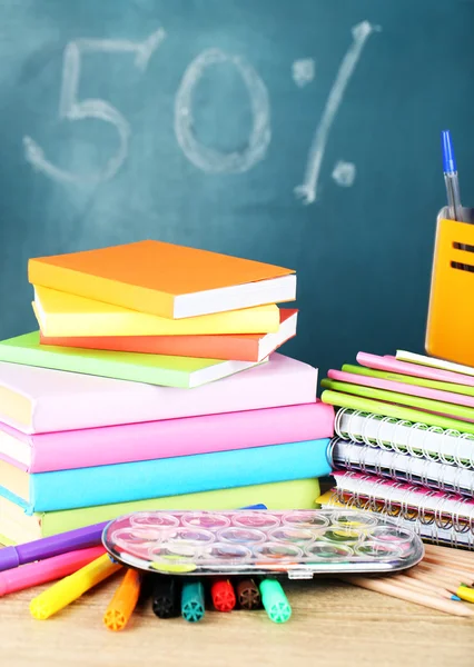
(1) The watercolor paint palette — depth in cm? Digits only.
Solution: 86.2
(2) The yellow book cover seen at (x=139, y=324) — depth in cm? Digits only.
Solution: 95.4
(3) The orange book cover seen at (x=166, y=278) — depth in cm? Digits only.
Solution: 97.4
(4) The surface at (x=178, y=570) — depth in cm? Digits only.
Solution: 82.3
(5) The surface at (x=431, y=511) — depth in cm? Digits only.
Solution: 93.9
